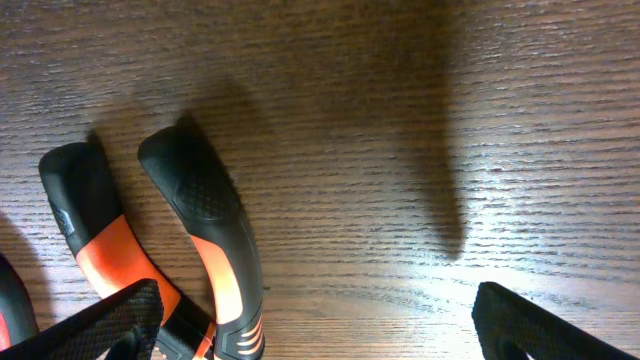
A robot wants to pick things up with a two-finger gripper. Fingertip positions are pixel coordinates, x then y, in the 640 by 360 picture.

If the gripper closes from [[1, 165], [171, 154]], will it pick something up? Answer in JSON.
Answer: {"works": false, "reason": "blocked"}

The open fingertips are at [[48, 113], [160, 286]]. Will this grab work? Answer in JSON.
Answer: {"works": true}

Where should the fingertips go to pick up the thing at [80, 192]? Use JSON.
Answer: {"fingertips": [[64, 120], [136, 281]]}

